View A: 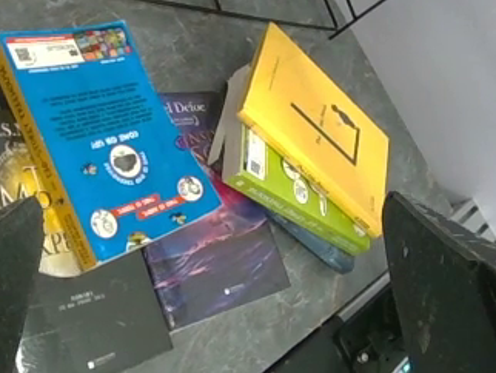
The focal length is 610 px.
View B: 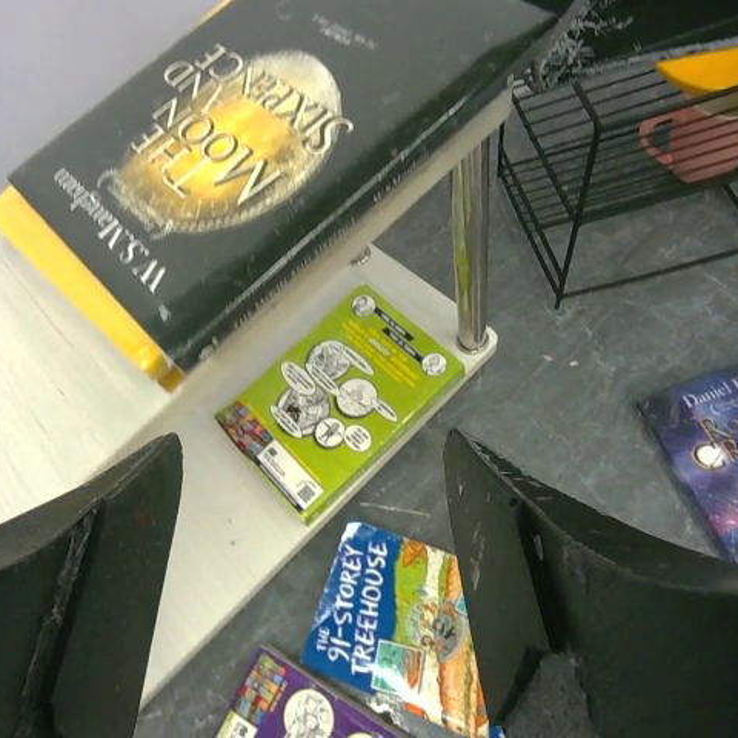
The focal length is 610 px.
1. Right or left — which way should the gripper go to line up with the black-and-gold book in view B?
Left.
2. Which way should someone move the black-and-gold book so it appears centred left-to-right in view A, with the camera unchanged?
Right.
